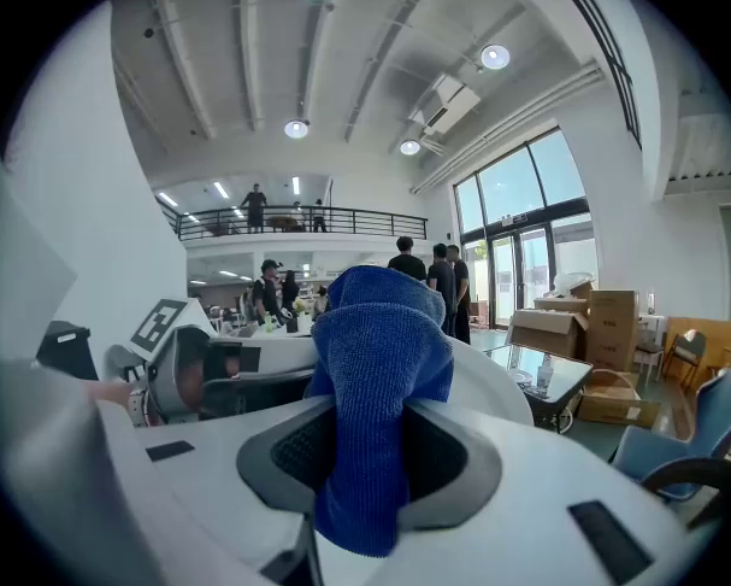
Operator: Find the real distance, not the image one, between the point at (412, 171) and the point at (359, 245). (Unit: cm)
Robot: 372.6 cm
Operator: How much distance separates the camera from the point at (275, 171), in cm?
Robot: 474.9 cm
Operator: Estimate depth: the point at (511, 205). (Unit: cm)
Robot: 348.0 cm
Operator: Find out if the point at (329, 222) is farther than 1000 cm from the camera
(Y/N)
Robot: N
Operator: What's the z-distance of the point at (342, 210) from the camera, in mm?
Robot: 5218 mm
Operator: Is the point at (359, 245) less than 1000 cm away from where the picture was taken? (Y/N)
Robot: Y
